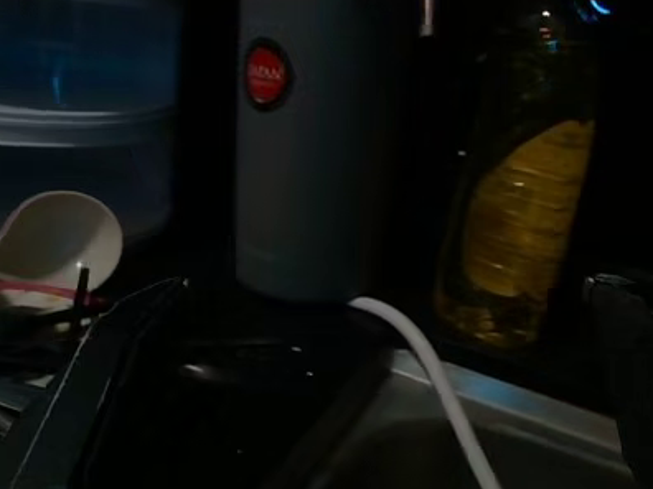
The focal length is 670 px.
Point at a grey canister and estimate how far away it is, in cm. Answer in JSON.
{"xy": [333, 20], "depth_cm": 41.6}
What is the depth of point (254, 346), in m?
0.38
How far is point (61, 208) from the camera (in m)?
0.45
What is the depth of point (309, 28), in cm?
42.0
